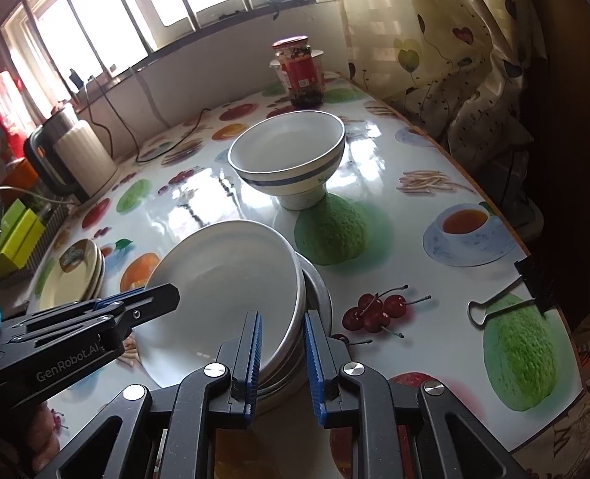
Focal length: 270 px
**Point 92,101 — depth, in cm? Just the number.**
51.2

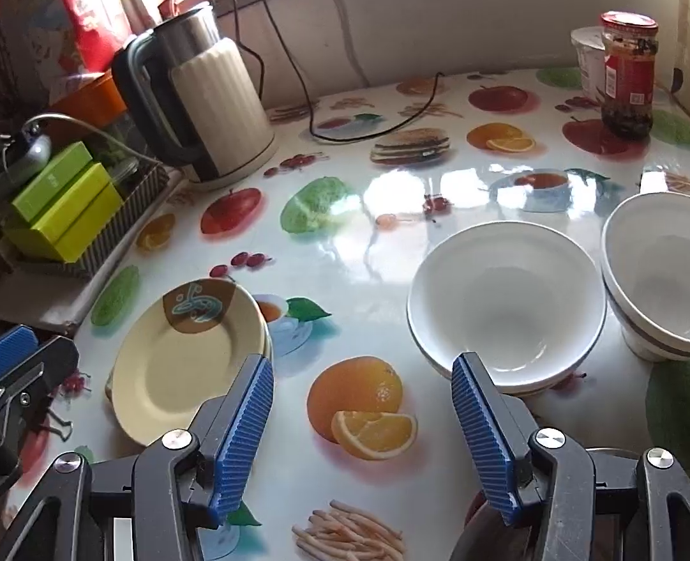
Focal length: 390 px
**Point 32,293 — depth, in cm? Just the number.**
53.4

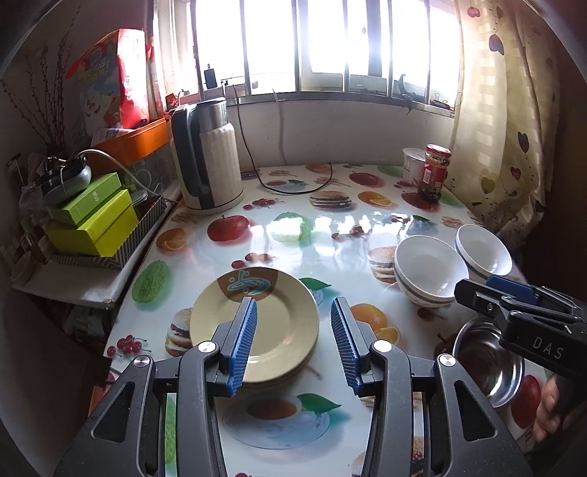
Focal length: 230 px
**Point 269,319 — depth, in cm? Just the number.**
25.1

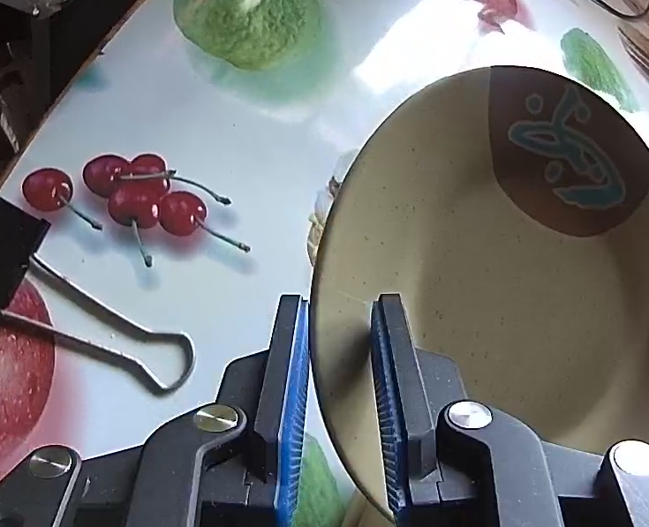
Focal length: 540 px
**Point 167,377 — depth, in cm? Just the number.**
17.5

